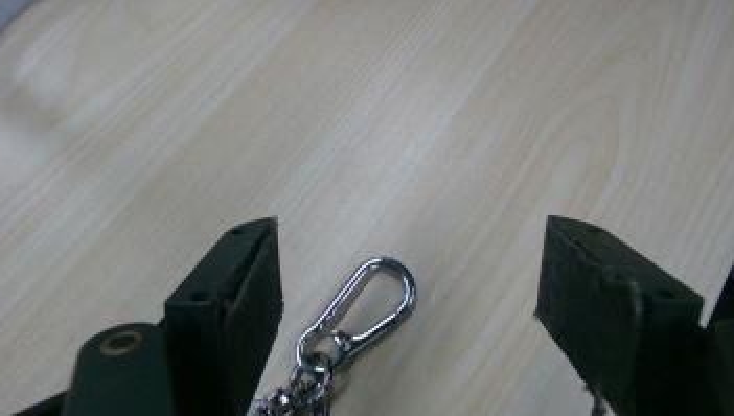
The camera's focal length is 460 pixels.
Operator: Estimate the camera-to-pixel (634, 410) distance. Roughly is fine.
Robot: 70 millimetres
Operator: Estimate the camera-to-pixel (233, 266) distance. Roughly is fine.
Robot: 78 millimetres
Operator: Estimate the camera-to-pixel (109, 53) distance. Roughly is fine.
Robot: 196 millimetres
